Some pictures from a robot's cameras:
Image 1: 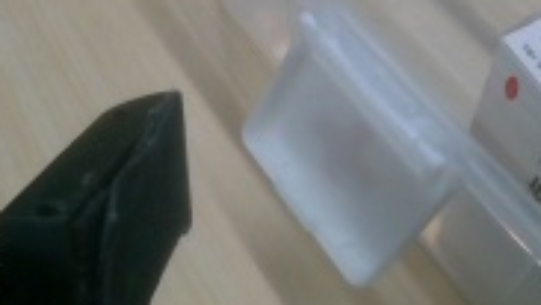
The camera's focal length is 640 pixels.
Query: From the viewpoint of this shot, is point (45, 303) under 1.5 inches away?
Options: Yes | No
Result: No
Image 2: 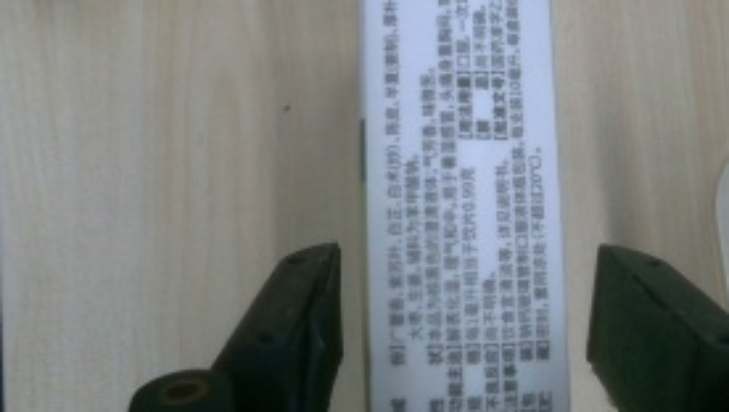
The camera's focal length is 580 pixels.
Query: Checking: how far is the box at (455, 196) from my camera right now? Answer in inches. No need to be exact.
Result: 3 inches
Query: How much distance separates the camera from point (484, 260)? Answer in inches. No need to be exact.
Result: 3 inches
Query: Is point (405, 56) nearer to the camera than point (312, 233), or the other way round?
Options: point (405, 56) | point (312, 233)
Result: point (405, 56)
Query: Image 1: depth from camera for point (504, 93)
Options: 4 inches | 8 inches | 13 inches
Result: 8 inches
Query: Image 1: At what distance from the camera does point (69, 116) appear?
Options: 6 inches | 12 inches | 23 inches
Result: 12 inches
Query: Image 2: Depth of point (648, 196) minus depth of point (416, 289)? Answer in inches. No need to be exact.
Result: 4 inches
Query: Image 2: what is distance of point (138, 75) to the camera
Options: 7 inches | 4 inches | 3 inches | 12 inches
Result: 7 inches
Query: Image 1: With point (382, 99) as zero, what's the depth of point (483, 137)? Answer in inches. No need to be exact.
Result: 2 inches
